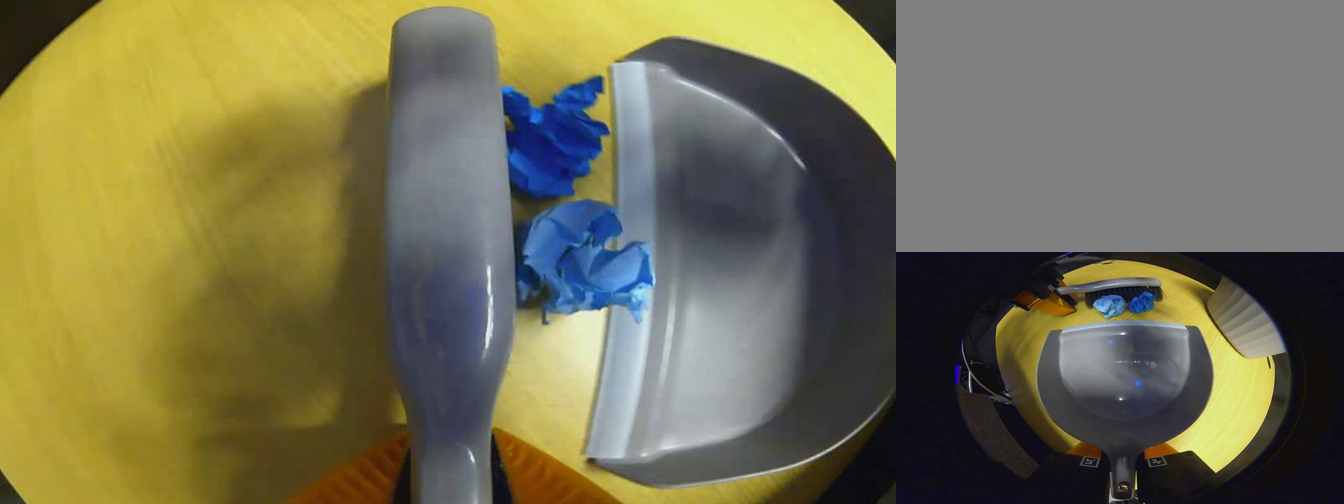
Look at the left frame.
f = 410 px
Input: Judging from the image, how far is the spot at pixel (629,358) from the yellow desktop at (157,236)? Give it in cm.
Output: 20.5 cm
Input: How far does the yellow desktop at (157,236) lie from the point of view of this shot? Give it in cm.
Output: 13.8 cm
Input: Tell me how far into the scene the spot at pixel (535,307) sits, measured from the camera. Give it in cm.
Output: 14.2 cm
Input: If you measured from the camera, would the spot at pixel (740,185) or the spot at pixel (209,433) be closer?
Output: the spot at pixel (209,433)
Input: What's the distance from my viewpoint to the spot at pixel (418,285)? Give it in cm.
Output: 8.5 cm
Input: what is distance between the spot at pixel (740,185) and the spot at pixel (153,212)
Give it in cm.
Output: 26.9 cm
